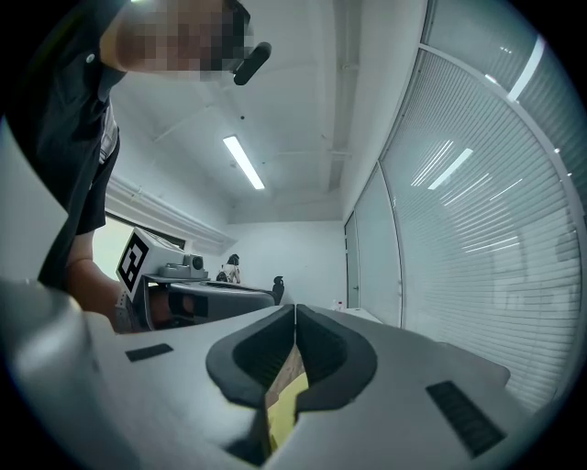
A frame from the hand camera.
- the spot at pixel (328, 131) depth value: 1.951 metres.
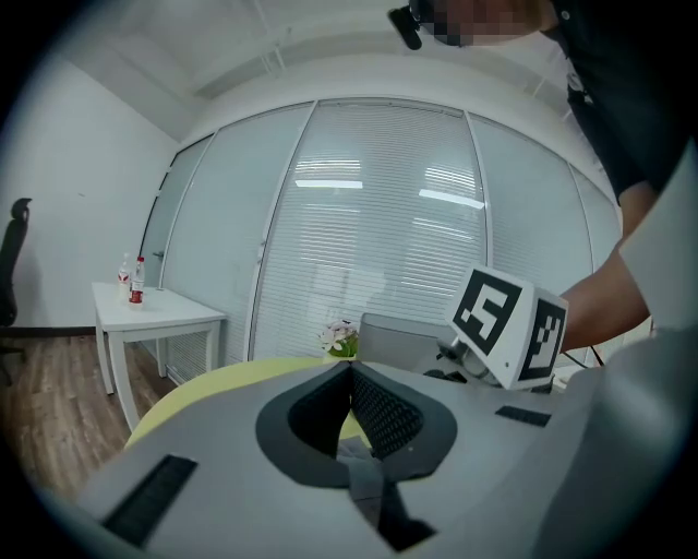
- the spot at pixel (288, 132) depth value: 0.888 metres.
